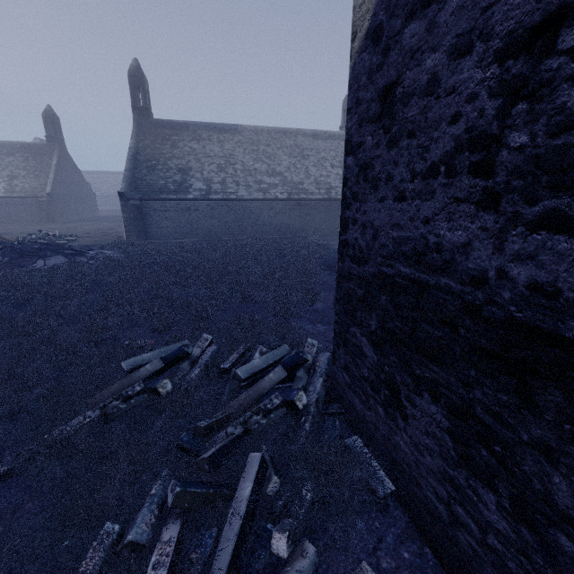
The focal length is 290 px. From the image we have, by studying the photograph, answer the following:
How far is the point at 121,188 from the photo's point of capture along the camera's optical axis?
19.4 meters

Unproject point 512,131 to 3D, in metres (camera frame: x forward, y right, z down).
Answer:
(1.59, 1.25, -0.86)

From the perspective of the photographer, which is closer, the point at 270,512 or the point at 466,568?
the point at 466,568

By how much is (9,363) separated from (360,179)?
255 inches

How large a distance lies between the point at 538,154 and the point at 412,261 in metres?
1.12

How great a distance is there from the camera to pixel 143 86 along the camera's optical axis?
74.1 feet

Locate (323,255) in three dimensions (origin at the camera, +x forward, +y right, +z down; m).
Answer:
(14.87, 1.88, -1.65)

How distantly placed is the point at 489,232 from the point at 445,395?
1.28 m

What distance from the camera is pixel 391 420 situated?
2994 millimetres

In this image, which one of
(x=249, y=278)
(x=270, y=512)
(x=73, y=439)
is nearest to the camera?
(x=270, y=512)

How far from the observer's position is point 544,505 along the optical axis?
5.33 feet

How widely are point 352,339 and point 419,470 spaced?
4.93ft

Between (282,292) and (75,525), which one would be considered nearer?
(75,525)

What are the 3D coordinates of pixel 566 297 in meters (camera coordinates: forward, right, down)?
(1.42, 1.38, 0.05)

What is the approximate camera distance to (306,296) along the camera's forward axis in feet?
27.7

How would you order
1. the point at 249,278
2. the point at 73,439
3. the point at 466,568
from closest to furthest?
the point at 466,568, the point at 73,439, the point at 249,278

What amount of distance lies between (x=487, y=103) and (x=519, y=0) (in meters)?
0.46

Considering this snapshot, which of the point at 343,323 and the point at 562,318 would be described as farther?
the point at 343,323

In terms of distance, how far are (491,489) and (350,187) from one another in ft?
9.92

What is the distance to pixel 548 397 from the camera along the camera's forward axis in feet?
5.07

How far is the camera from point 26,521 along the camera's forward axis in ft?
8.43

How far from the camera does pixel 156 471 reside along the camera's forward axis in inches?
121

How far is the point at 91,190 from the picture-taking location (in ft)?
139
